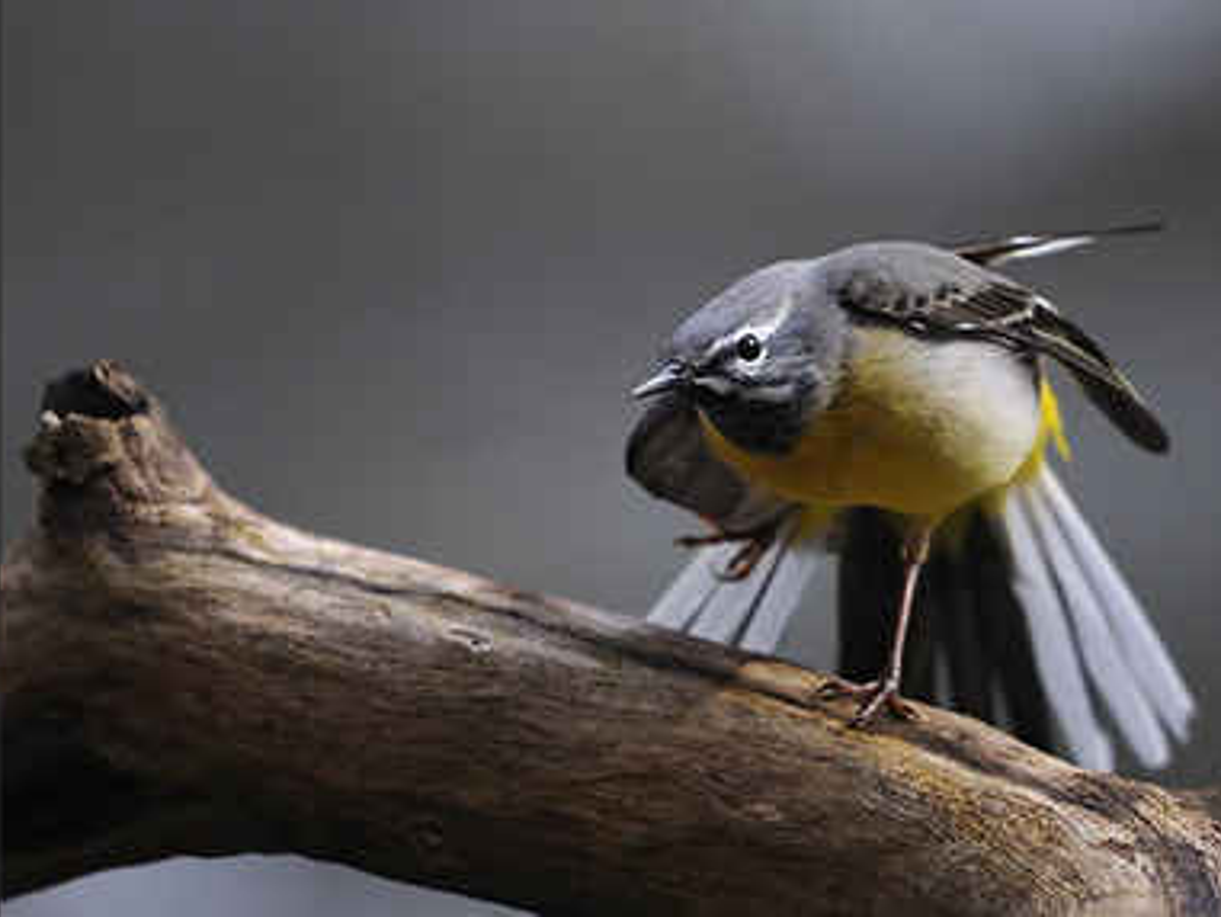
Compute the depth of the grey wagtail at (911, 488) in camera coordinates. (in m) -> Roughly 0.340 meters
